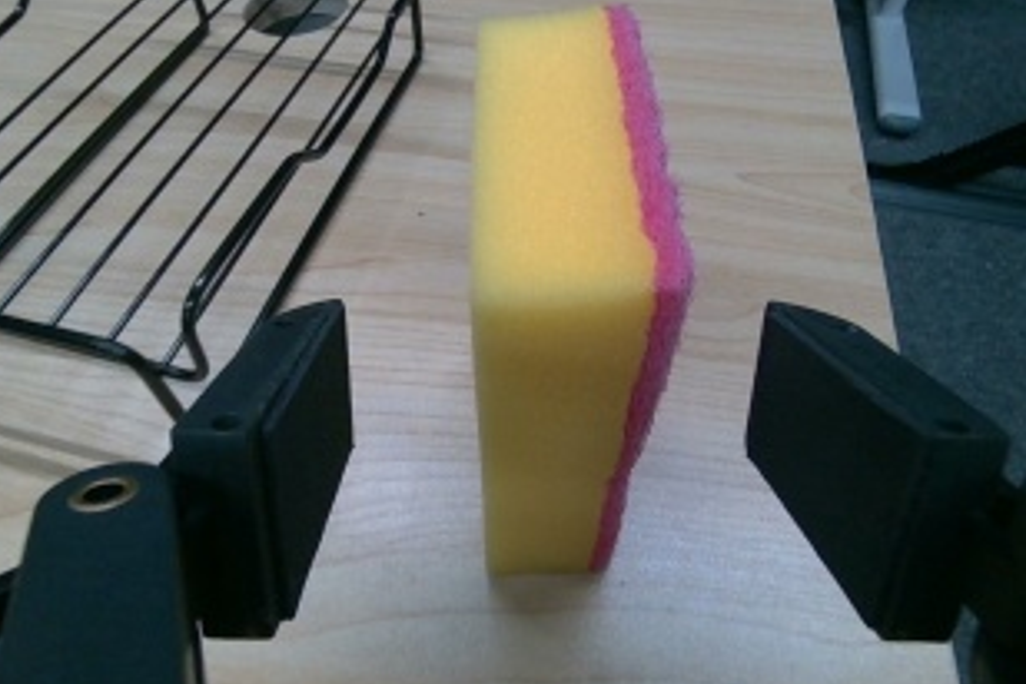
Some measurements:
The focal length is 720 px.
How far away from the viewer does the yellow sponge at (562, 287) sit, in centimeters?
9.4 cm
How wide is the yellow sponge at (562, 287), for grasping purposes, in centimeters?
2.8 cm
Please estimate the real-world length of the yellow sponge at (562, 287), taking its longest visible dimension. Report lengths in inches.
4.9 in
